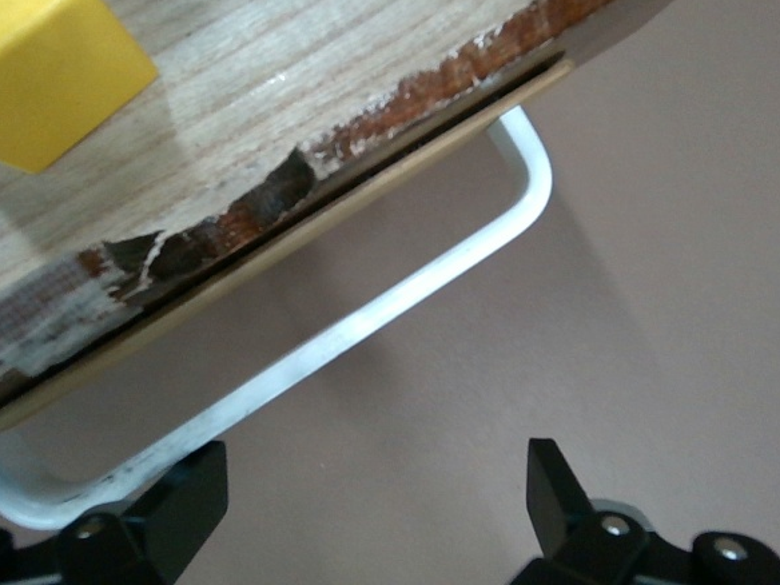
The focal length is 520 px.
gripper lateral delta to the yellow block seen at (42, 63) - left: 3.5 inches
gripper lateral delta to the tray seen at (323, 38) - left: 0.8 inches
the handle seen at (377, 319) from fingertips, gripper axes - right: 0.1 inches / up: 2.0 inches / back: 0.6 inches
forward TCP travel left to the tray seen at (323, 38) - 1.5 inches
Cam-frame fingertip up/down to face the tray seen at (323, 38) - up
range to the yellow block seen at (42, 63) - 5.5 inches
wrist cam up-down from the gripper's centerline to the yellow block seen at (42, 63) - up: 4.7 inches
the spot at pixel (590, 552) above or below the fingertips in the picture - below
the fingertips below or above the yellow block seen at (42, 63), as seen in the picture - below
